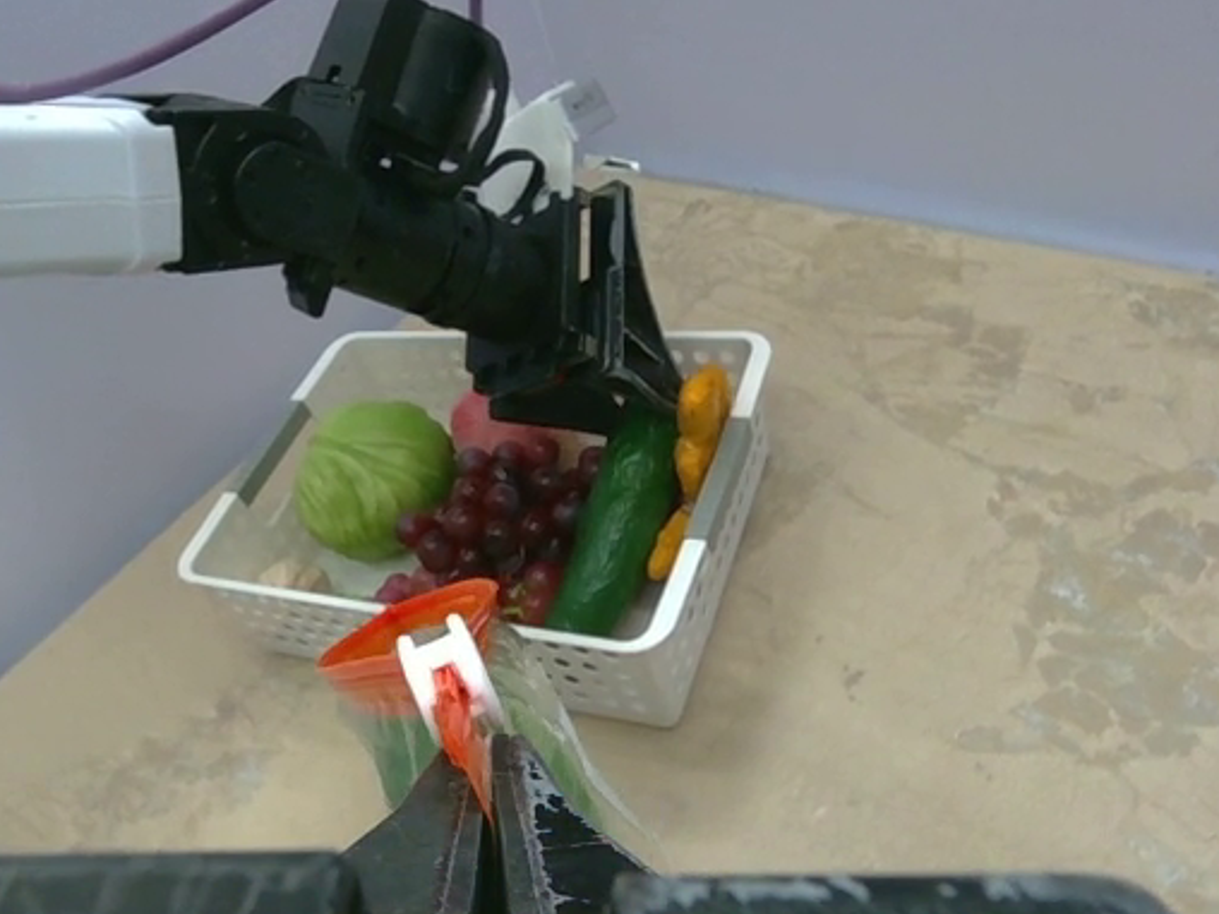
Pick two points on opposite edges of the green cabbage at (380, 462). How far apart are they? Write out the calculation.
Physical size ≈ 9.9 cm
Endpoints: (336, 551), (410, 403)
Size in the image = sqrt((410 - 336)^2 + (551 - 403)^2) = 165 px
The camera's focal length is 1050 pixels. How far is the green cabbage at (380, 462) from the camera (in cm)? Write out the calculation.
Depth = focal length * physical size / size in the image = 1050 * 9.9 / 165 = 63.0 cm
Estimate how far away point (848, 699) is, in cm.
48.9
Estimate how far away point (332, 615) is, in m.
0.547
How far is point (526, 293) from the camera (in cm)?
47.7
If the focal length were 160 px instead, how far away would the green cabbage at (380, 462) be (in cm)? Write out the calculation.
Depth = focal length * physical size / size in the image = 160 * 9.9 / 165 = 9.6 cm
